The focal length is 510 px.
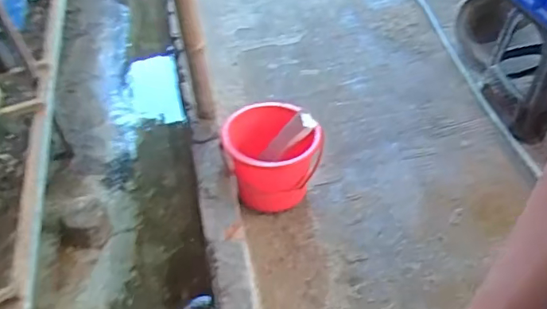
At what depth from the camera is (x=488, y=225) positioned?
1554mm

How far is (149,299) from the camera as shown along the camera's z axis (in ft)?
4.841

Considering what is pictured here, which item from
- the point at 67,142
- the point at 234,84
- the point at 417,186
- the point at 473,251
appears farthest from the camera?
the point at 234,84

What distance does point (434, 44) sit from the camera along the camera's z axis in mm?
2273

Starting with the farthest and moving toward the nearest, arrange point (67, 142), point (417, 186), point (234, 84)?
point (234, 84)
point (67, 142)
point (417, 186)

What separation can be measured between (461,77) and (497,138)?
0.355m

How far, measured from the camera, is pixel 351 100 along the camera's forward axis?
204.4 cm

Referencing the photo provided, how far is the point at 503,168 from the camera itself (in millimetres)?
1729

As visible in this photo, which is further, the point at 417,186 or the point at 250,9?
the point at 250,9

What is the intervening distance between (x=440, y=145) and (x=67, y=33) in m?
1.803

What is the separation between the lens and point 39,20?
2.335 meters

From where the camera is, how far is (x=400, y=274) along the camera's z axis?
1463 millimetres

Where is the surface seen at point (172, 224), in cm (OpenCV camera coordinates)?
(-33.3, 23.0, 169.1)

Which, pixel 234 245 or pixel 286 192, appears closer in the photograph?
pixel 234 245

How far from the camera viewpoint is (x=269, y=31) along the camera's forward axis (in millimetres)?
2468

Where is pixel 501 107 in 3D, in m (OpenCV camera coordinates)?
(0.828, -0.169, 1.857)

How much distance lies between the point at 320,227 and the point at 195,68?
2.109 ft

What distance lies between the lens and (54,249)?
160.4 cm

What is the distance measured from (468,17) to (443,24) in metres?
0.193

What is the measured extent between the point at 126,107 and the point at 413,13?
4.572 feet

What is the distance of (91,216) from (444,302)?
1.075m

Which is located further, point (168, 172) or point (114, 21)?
point (114, 21)

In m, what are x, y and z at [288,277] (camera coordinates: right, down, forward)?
(0.042, 0.353, 1.468)
